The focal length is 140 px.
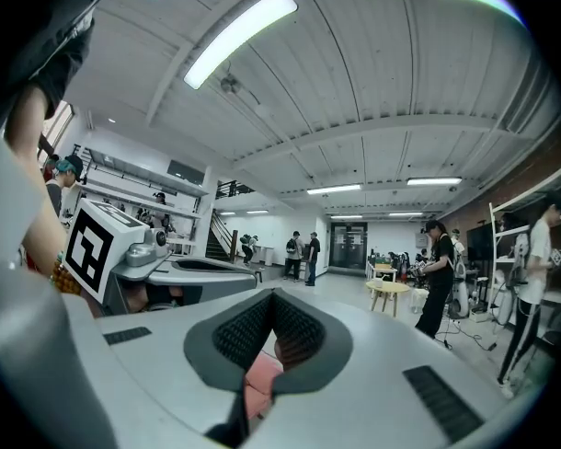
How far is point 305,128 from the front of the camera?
1.893 metres

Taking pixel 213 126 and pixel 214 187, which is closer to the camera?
pixel 213 126

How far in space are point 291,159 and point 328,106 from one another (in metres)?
1.414

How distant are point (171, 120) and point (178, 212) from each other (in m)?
1.693

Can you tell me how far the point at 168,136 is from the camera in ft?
6.037

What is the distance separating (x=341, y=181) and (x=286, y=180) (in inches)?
58.20

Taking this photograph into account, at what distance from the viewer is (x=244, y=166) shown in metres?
2.831

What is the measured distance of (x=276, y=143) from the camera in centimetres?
233.3

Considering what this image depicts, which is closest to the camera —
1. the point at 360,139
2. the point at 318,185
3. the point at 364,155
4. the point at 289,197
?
the point at 360,139

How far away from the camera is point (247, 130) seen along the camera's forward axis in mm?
2035

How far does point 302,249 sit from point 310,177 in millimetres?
2311

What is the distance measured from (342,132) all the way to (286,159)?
1.348 metres

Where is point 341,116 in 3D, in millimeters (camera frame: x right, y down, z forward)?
(862, -1495, 1550)

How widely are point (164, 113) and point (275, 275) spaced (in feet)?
17.031

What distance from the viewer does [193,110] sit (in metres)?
1.558

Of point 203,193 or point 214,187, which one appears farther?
point 214,187

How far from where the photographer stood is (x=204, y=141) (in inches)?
90.66

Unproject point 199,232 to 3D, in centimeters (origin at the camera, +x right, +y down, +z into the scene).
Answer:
(-150.1, 15.1, 234.0)

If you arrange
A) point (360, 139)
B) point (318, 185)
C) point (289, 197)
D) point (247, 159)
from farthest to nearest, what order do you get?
point (289, 197)
point (318, 185)
point (247, 159)
point (360, 139)

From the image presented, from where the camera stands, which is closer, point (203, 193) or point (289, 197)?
point (203, 193)

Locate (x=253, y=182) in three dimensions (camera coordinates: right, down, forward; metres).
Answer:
(-0.746, -1.156, 3.692)

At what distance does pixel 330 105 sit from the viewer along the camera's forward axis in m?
1.413

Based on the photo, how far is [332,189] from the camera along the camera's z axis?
294.7 centimetres
